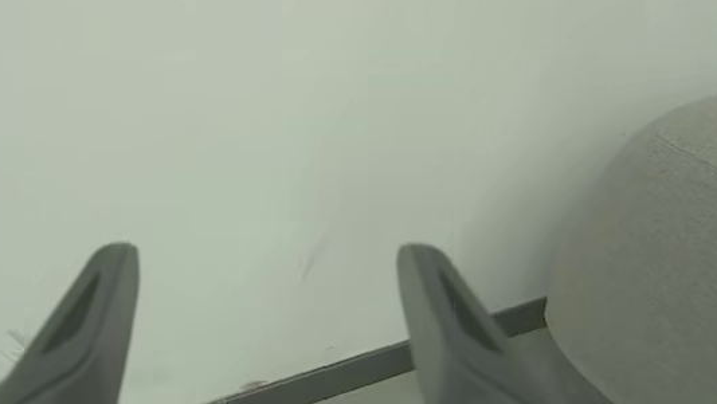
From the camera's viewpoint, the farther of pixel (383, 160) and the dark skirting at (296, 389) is the dark skirting at (296, 389).
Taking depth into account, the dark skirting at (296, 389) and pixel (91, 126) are 354 mm apart.
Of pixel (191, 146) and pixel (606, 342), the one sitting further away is pixel (606, 342).
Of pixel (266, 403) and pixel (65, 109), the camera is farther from pixel (266, 403).
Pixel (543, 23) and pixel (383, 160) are 183 mm apart.
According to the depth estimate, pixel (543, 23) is 582 mm from the camera.
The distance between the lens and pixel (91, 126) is 446 mm.
